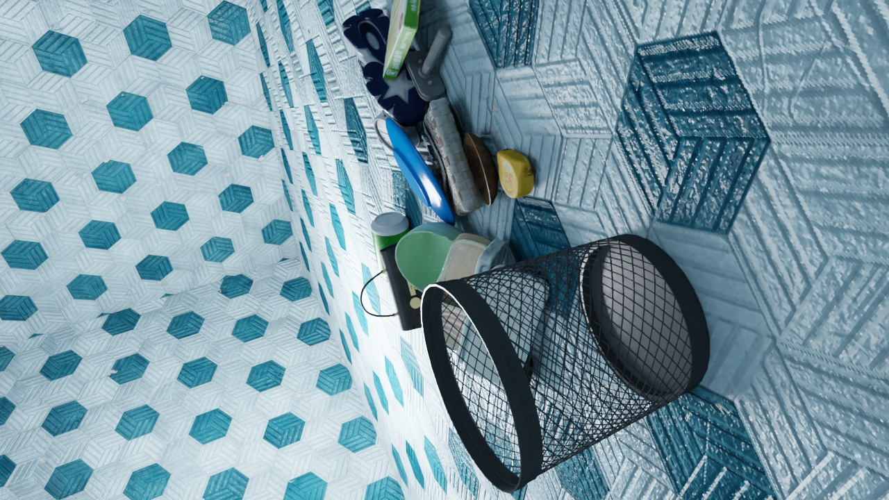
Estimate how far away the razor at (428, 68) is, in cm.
99.8
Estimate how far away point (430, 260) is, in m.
1.104
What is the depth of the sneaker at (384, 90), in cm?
116.4
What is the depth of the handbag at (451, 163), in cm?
103.2
